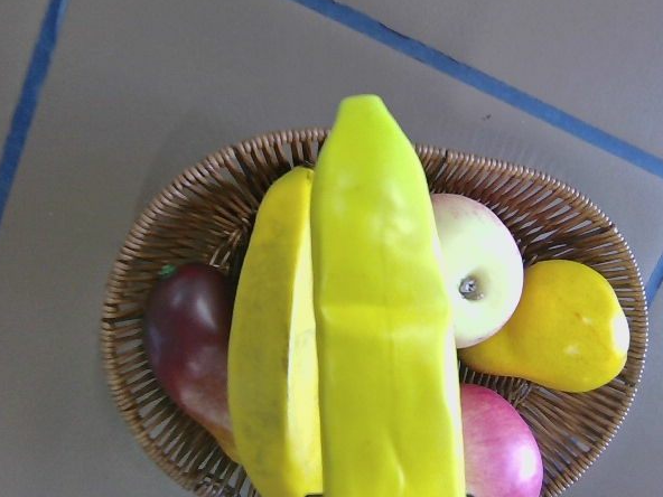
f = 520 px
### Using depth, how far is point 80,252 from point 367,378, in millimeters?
250mm.

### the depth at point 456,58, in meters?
0.303m.

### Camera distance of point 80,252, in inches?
12.0in.

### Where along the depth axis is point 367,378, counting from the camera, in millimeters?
110mm.

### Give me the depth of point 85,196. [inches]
11.8in.

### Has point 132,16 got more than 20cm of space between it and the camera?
Yes.

